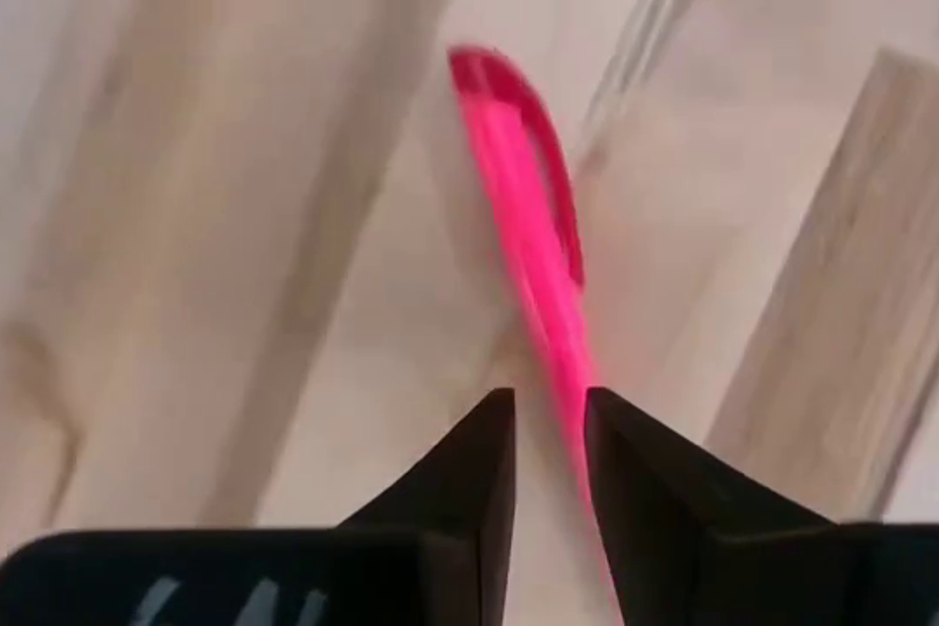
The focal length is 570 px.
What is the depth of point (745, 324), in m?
0.12
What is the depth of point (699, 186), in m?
0.12
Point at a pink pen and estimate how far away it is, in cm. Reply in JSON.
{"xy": [506, 122], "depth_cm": 11.6}
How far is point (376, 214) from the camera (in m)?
0.12
